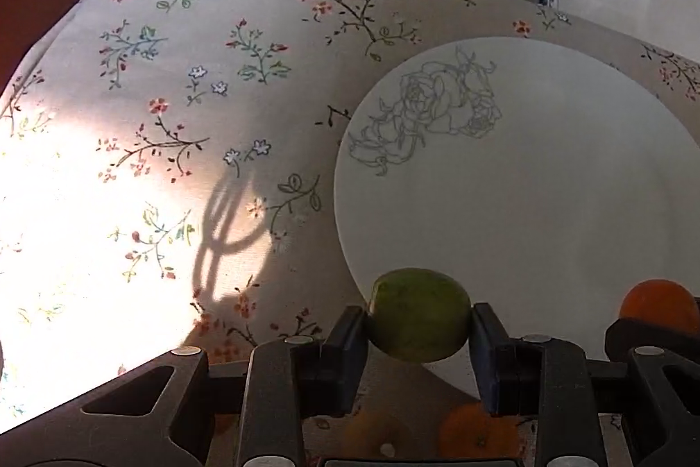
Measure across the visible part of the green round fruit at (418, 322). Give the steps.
Actual size ≈ 2.6 cm
Edges: (414, 361), (424, 269)
Size in the image = √((424 − 414)² + (361 − 269)²) = 93 px
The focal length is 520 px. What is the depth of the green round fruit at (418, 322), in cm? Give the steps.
Distance = focal length × actual size / size in the image = 520 × 2.6 / 93 = 14.5 cm
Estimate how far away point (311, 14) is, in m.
0.294
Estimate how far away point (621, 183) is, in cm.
26.3
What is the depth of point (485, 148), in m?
0.260
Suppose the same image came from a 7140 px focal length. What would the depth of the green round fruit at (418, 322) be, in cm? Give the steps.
Distance = focal length × actual size / size in the image = 7140 × 2.6 / 93 = 199.6 cm
